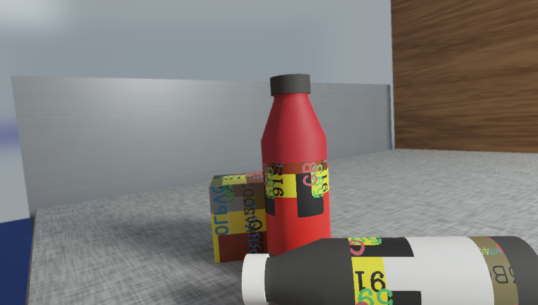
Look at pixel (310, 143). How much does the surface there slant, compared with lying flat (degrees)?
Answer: 90°
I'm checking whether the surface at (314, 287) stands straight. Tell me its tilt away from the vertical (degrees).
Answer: 16°
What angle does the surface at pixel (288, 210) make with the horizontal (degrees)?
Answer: 90°
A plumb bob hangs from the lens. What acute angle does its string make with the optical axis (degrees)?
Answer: 85°
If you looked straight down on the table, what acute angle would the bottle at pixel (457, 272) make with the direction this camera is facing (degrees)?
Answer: 82°
